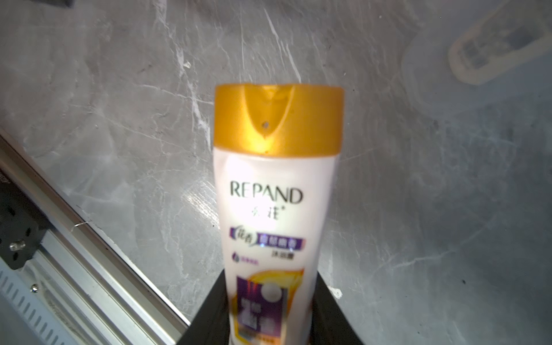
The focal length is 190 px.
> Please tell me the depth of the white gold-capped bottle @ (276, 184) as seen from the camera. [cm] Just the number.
6.1
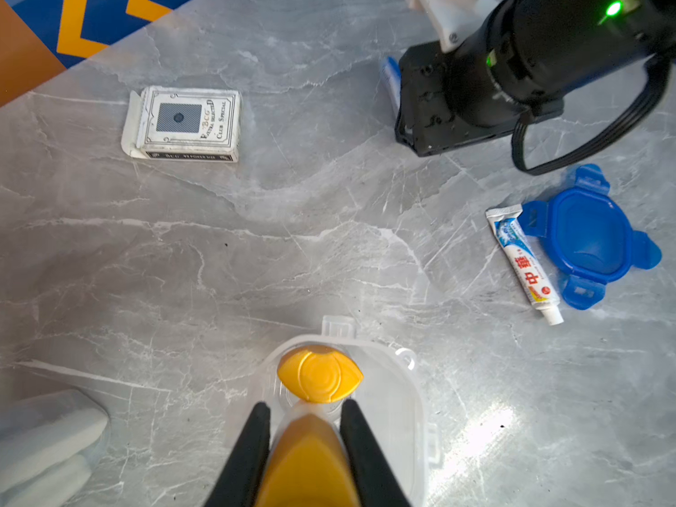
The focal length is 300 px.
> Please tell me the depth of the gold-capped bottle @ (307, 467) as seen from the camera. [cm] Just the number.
6.7
